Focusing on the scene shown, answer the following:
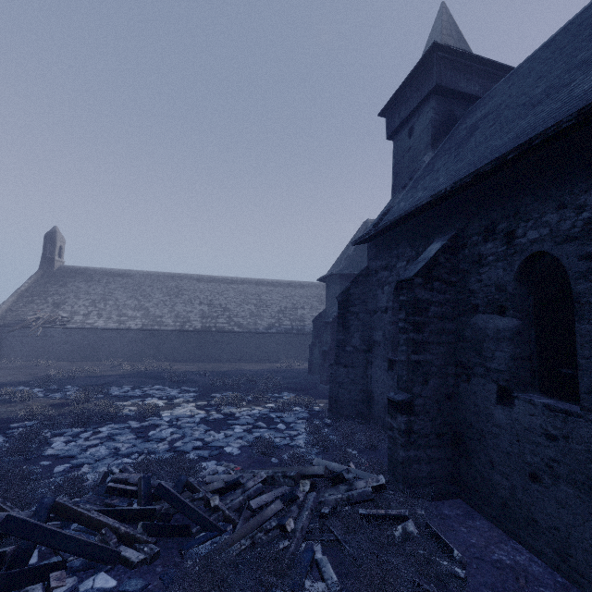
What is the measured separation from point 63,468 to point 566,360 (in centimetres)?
1121

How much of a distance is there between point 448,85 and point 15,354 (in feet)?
114

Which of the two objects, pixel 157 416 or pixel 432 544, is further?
pixel 157 416

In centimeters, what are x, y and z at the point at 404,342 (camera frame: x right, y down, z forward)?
(263, 113, 716)

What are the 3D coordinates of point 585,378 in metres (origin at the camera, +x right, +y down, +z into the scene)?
(4.46, 1.28, 4.57)

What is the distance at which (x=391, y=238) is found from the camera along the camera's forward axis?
33.9 feet

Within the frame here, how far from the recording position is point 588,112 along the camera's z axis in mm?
4301

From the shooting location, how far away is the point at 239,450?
8.95m

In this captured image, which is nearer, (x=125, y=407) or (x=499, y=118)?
(x=499, y=118)

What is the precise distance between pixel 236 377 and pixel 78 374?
9.79 m

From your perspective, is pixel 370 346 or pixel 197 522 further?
pixel 370 346

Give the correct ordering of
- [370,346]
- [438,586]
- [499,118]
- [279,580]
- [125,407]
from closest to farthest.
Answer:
[279,580] < [438,586] < [499,118] < [370,346] < [125,407]

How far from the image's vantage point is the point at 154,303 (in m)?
29.4

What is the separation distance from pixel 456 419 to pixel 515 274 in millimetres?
3539

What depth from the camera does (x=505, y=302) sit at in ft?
19.5

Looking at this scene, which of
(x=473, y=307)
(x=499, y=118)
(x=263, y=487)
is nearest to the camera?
(x=263, y=487)

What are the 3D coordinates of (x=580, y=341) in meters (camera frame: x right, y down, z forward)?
(4.47, 0.72, 4.66)

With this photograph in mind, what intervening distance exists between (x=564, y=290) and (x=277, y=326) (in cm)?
2585

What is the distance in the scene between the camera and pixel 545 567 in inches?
193

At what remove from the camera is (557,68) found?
23.2 ft

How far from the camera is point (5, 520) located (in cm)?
462

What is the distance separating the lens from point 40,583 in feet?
13.8

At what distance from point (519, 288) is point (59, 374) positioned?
23569 millimetres
